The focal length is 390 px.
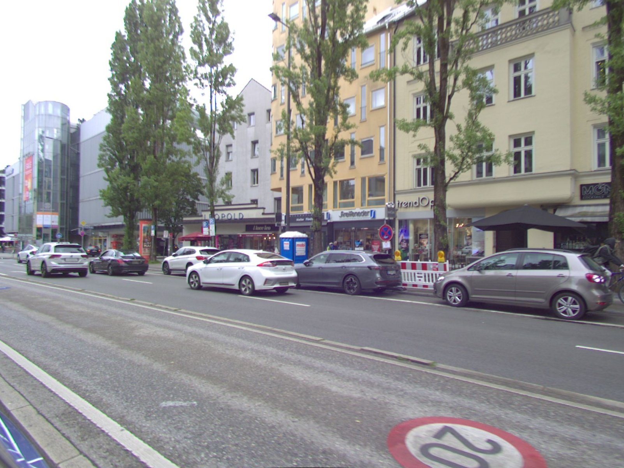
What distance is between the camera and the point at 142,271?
20228 millimetres

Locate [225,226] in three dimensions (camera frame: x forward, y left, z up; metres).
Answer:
(41.86, 9.29, 0.80)

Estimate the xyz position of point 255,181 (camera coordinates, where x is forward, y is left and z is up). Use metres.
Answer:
(48.50, 7.05, 6.30)

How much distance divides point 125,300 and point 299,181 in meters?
22.0

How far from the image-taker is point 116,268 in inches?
788

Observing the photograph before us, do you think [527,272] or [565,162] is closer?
[527,272]

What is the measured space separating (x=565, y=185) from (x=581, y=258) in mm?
10953

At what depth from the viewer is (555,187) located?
18134 mm

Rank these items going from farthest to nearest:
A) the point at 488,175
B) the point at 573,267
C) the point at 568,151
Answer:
the point at 488,175, the point at 568,151, the point at 573,267

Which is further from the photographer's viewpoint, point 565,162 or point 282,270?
point 565,162

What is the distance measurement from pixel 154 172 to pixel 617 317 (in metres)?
33.7

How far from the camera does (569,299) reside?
8.80 metres

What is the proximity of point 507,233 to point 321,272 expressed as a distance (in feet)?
40.6

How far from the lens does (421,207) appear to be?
23702 millimetres

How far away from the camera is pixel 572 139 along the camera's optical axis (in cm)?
1810

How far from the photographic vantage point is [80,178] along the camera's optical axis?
62.6 m

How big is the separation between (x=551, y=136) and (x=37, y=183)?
2663 inches

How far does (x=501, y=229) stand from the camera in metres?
17.3

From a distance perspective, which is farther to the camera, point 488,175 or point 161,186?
point 161,186

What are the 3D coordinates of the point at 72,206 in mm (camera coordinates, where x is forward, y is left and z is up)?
(69237, 42541, 4729)

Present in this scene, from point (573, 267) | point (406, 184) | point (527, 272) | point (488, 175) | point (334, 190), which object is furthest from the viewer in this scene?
point (334, 190)

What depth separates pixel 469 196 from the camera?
20791mm

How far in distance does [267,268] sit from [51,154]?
63.6 m
